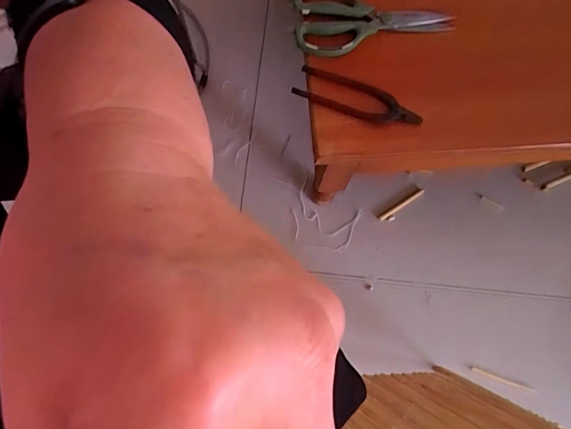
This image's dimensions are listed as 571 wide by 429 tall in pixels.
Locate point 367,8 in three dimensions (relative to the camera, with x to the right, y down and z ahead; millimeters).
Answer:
(102, -256, 520)

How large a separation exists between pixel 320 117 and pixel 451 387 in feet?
1.246

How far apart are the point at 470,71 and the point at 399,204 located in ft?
0.868

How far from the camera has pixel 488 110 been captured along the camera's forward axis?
515mm

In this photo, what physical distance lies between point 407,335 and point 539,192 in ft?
1.138

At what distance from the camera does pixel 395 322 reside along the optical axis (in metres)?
0.655

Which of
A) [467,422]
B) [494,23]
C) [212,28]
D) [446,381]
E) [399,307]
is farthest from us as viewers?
[212,28]

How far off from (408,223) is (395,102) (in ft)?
1.110

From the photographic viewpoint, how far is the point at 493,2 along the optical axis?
0.496 m

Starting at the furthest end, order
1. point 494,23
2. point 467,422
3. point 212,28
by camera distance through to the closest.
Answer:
point 212,28, point 494,23, point 467,422

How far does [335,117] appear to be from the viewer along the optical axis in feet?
1.631

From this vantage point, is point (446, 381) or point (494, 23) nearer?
point (494, 23)

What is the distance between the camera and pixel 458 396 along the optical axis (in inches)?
19.90

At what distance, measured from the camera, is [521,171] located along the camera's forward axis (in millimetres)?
719

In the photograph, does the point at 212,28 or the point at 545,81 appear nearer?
the point at 545,81

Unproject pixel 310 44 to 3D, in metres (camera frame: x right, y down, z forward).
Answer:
(0.031, -0.207, 0.509)

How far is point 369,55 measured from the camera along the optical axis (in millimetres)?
495

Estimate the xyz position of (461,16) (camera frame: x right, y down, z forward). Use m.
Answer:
(0.229, -0.256, 0.543)

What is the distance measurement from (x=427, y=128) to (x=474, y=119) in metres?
0.072

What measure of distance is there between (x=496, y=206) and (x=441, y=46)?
36.0 cm

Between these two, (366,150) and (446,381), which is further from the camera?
(446,381)

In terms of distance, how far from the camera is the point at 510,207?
0.750m

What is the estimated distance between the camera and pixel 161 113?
0.387ft
